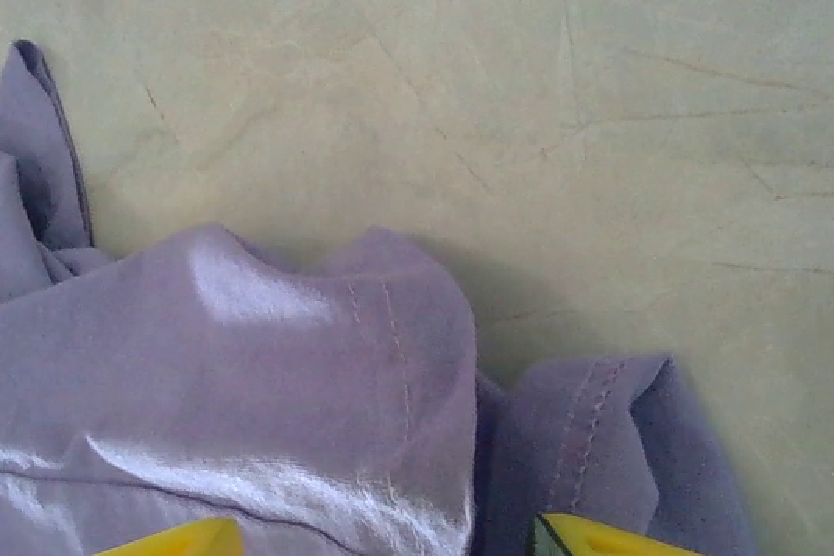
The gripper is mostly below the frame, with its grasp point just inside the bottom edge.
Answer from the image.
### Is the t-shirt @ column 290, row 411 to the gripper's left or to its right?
Left

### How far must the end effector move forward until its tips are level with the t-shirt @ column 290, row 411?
5.1 cm

